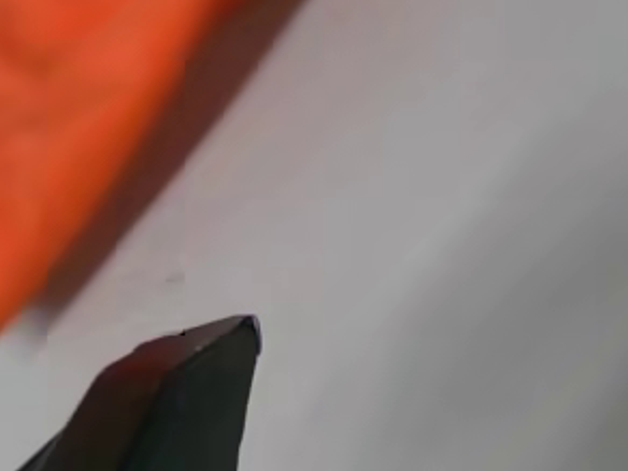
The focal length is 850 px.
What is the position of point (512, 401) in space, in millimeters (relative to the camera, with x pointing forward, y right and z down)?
(130, 31, 26)

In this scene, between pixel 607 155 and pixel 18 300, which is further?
pixel 18 300

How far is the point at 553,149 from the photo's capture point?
0.441 feet

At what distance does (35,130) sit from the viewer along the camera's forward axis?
0.178m

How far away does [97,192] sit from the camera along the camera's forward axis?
17.4cm

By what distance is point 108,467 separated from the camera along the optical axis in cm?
6.8

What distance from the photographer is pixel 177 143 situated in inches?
6.95

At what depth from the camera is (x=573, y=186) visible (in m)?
0.132

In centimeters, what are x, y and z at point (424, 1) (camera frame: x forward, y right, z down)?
(15.0, 1.9, -4.1)

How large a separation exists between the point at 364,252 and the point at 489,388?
0.033m

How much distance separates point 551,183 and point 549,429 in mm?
39

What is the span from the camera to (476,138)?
0.142 metres

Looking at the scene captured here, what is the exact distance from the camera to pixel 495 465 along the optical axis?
129mm

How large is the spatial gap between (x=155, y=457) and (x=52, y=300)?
124mm

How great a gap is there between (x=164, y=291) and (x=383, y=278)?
0.048 metres

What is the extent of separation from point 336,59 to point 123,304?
0.065m

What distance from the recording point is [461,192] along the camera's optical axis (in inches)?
5.57

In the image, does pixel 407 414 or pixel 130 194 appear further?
pixel 130 194

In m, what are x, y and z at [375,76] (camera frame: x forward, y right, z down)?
(0.153, 0.011, -0.028)

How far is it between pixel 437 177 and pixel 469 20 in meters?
0.027

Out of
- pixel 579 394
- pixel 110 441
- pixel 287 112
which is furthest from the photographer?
pixel 287 112

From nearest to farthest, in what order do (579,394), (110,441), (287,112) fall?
(110,441)
(579,394)
(287,112)
